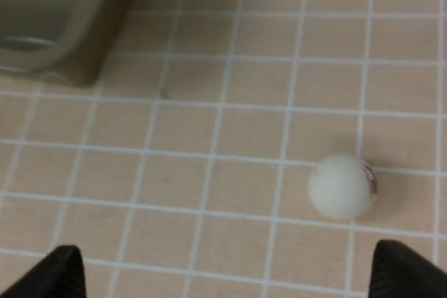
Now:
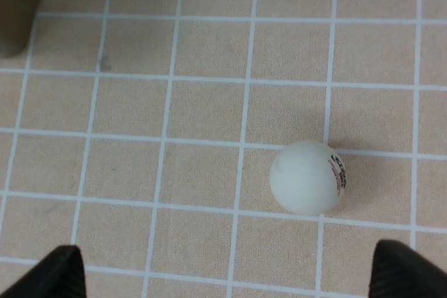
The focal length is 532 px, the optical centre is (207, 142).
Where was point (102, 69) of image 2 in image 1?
[162, 97]
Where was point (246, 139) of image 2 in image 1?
[286, 157]
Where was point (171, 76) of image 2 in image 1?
[222, 103]
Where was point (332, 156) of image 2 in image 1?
[365, 165]
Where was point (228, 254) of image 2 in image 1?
[267, 257]
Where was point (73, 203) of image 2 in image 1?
[126, 209]
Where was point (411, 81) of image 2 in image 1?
[434, 111]
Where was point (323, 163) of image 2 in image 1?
[357, 171]
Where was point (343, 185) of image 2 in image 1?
[375, 192]
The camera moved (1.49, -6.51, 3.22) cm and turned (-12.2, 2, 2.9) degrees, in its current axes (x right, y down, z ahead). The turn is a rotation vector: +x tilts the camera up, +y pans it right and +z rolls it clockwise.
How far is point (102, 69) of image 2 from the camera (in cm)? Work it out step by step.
In image 1: (162, 97)
Lens distortion: small
With the camera's turn undone = (162, 97) rotated by (12.2, -2, -2.9) degrees = (136, -18)
Disparity in y = -18 - 69 = -87 px
Pixels from centre = -18 - 142 = -160 px
Depth = (focal length * move down - pixels from centre * move ahead) / disparity = (532 * (-6.51) - (-160) * 3.22) / (-87) = (-3463.32 - (-515.2)) / (-87) = -2948.12 / (-87) = 33.9 cm
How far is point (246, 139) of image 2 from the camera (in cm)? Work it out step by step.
In image 1: (286, 157)
Lens distortion: small
With the camera's turn undone = (286, 157) rotated by (12.2, -2, -2.9) degrees = (266, 39)
Disparity in y = 39 - 139 = -100 px
Pixels from centre = 39 - 142 = -103 px
Depth = (focal length * move down - pixels from centre * move ahead) / disparity = (532 * (-6.51) - (-103) * 3.22) / (-100) = (-3463.32 - (-331.66)) / (-100) = -3131.66 / (-100) = 31.3 cm
